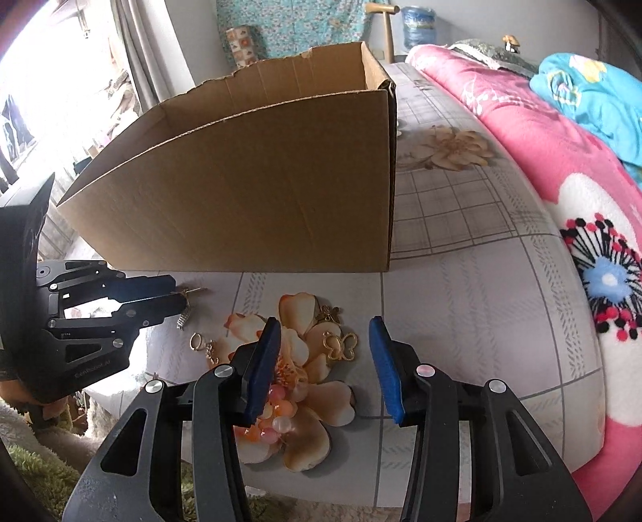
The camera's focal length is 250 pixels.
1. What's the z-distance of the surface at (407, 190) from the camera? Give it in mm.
190 millimetres
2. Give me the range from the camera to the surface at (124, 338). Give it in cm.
10.4 centimetres
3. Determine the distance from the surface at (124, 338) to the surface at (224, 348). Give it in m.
0.068 metres
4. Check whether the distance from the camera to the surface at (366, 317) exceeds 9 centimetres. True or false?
true
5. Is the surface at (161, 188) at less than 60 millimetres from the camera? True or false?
false
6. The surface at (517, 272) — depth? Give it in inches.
4.6 inches
